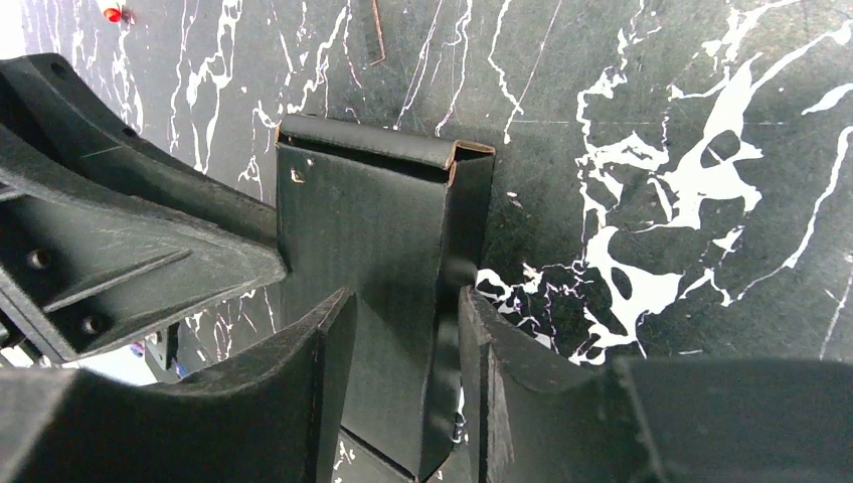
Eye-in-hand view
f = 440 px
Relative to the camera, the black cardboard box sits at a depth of 140 mm.
